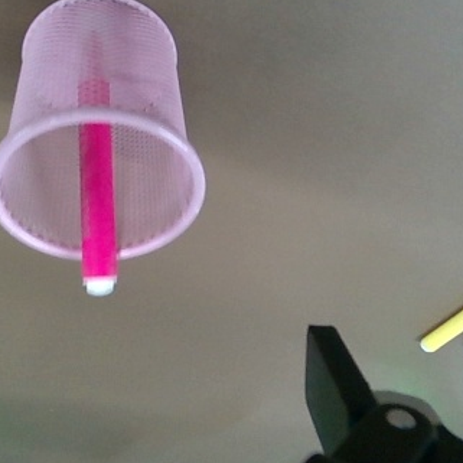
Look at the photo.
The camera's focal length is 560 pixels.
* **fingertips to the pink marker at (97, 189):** 0.09 m.
